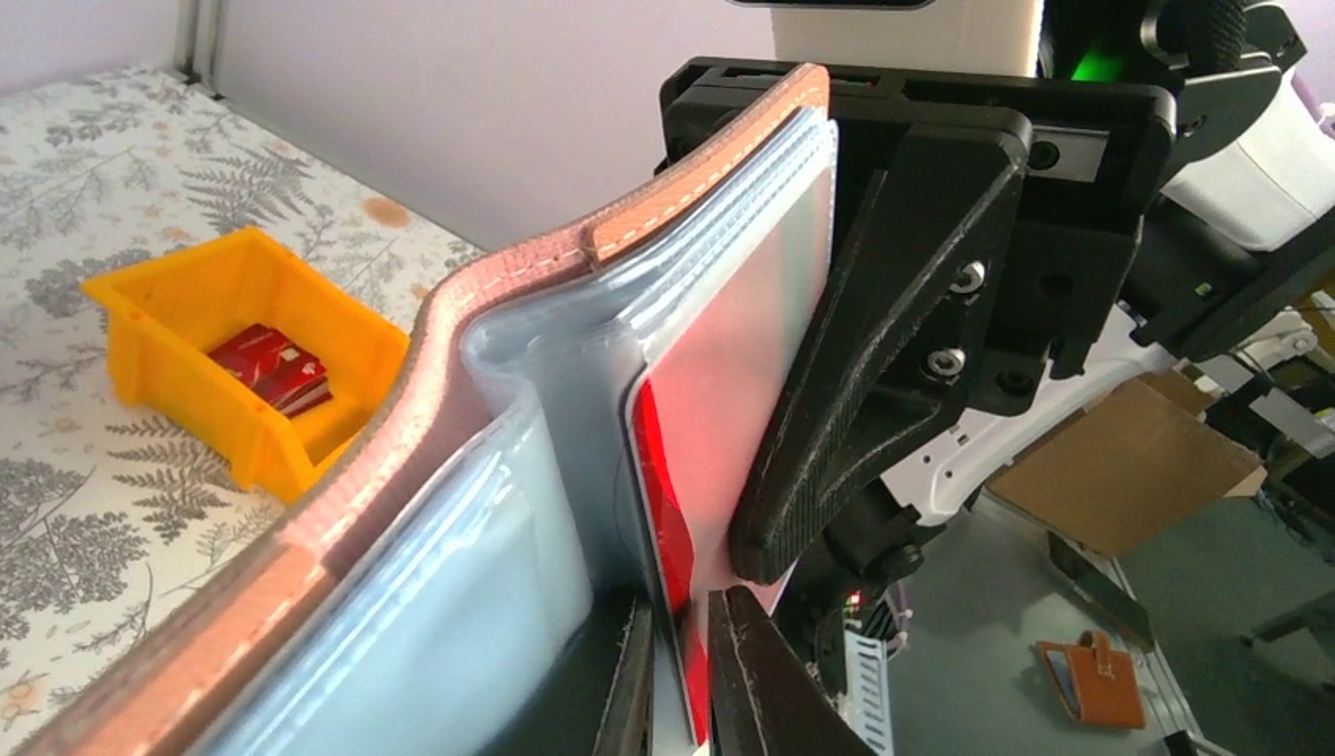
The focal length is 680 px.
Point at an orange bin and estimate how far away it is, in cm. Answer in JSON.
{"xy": [183, 300], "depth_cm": 44.5}
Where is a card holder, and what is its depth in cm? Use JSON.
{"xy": [1091, 670], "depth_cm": 68.7}
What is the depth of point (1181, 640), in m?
2.563
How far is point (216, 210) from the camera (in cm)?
57.8
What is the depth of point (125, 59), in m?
0.645
